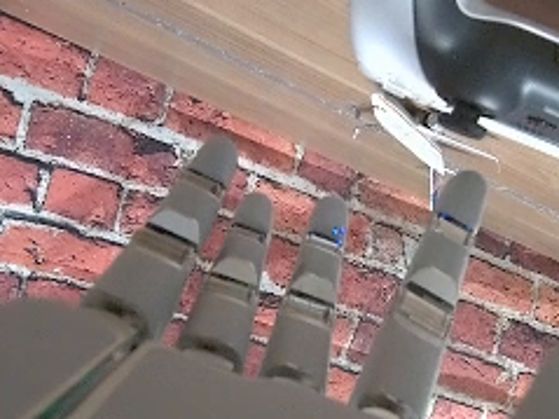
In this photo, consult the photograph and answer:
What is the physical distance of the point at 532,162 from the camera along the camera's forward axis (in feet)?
1.246

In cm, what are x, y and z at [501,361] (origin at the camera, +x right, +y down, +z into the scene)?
(35.1, 22.1, 76.7)

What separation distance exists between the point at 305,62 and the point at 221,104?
11.93 inches

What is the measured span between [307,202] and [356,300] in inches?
5.81

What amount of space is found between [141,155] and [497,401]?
2.030ft

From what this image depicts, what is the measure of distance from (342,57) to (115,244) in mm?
488

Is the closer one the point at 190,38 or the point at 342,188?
the point at 190,38

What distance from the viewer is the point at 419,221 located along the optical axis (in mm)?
769

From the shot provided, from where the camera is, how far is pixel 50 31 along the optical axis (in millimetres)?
642

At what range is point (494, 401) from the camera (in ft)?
2.473

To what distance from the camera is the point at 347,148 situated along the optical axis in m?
0.608

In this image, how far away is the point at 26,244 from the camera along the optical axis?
699 millimetres

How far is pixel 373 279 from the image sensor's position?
73.3 centimetres

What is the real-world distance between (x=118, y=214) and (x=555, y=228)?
552 mm

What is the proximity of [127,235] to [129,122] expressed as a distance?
13.7cm

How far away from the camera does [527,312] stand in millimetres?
795

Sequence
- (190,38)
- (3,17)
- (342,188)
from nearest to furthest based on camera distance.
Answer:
1. (190,38)
2. (3,17)
3. (342,188)

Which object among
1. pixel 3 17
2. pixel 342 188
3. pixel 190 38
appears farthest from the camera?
pixel 342 188

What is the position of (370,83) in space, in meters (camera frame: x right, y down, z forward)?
(0.064, -0.078, 0.359)

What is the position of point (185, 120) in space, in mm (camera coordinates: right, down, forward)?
(-119, -105, 720)

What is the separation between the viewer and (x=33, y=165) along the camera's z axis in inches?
27.02
